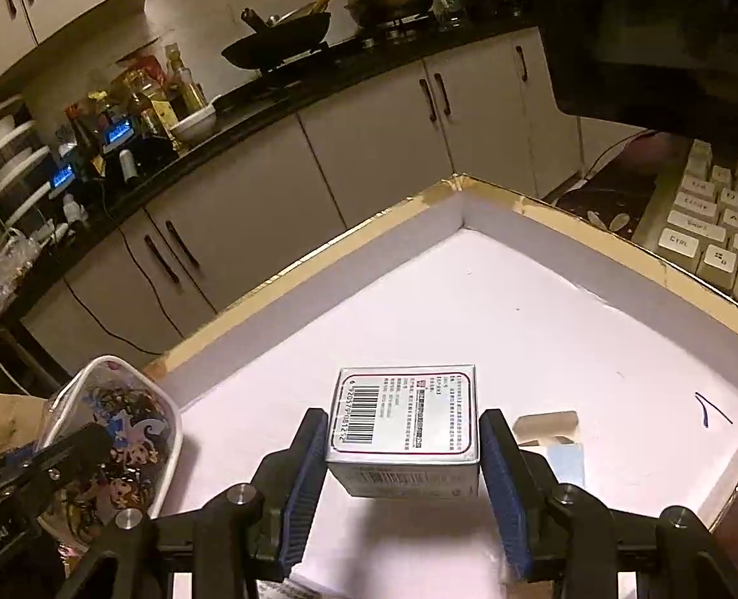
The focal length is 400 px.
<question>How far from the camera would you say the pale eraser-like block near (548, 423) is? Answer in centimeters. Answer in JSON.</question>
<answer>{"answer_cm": 13.8}</answer>
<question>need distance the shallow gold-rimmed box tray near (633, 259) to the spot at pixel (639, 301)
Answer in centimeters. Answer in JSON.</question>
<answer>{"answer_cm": 2.1}</answer>
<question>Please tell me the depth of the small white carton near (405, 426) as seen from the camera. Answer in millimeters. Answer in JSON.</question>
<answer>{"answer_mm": 108}</answer>
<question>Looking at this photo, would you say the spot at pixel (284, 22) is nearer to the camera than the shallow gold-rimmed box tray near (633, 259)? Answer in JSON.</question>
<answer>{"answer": false}</answer>
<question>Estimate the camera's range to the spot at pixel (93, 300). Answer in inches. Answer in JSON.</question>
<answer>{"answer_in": 26.9}</answer>
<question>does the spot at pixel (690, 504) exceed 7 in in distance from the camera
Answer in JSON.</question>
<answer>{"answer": false}</answer>
